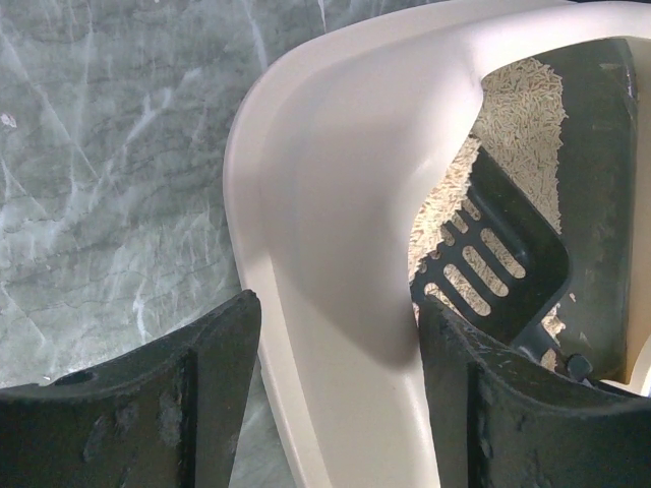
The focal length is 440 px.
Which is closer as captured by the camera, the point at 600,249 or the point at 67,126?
the point at 67,126

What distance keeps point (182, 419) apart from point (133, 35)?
0.496ft

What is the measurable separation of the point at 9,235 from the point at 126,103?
6.5 cm

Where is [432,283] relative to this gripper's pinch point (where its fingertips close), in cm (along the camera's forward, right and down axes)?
(7.8, 5.2, 0.2)

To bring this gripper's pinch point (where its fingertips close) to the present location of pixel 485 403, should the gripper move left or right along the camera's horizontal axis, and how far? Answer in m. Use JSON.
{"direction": "right", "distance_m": 0.022}

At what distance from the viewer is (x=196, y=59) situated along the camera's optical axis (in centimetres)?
18.7

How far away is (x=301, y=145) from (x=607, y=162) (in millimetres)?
248

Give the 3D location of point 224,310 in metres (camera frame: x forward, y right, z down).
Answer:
(0.123, -0.028, 0.018)

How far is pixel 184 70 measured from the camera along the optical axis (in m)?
0.18

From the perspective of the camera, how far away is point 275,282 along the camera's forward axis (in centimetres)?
16.1

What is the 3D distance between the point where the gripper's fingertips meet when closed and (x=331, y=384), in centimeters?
3.3

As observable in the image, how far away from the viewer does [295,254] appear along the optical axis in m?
0.15

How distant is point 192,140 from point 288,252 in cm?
7.9

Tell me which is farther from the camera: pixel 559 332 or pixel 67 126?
pixel 559 332

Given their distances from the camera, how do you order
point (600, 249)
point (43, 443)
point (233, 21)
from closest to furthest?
1. point (43, 443)
2. point (233, 21)
3. point (600, 249)

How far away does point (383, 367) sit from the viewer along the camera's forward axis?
0.14 m

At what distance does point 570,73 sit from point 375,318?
0.750 feet

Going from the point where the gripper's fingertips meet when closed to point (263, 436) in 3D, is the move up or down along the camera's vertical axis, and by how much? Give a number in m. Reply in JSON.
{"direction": "down", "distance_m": 0.089}

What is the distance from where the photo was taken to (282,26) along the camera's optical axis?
0.663 feet

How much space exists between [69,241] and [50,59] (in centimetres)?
6.7

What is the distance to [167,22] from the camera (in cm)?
17.9

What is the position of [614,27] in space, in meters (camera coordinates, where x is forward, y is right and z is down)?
(0.161, 0.112, -0.083)

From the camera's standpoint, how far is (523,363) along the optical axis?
8.4cm

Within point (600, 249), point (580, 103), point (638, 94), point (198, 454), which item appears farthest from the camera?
point (600, 249)

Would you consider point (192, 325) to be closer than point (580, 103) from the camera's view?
Yes

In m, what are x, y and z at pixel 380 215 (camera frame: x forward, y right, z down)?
(0.120, 0.015, -0.008)

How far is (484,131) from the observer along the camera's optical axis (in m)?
0.27
